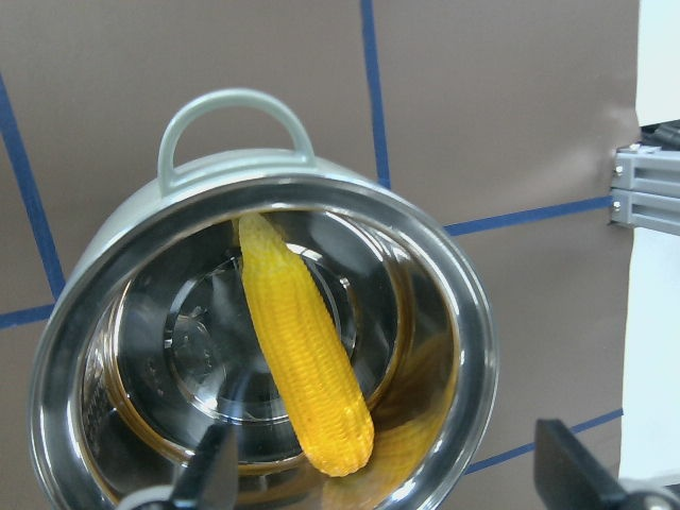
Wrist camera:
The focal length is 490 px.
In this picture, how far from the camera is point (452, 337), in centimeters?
Approximately 27.6cm.

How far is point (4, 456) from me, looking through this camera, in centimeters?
34.0cm or so.

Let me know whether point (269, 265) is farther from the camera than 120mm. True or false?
true

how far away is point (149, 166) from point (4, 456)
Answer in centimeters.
approx 22.8cm

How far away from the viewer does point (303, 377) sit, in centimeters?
Around 28.5cm.

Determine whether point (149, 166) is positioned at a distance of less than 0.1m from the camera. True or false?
false

